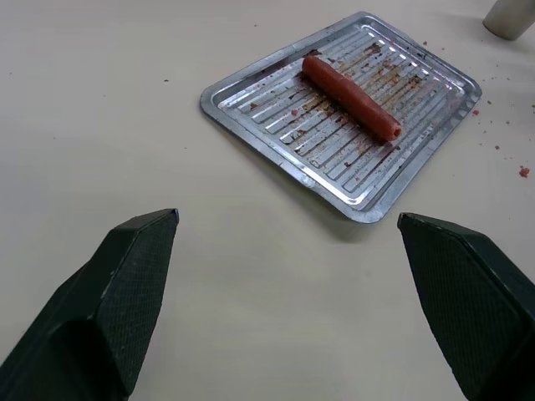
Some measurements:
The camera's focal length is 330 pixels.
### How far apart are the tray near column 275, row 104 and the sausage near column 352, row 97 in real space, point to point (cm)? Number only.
5.7

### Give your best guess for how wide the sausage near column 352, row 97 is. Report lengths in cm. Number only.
1.9

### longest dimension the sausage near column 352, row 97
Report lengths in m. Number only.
0.096

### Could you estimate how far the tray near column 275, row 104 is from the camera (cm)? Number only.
24.2

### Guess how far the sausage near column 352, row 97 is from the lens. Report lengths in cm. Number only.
24.3

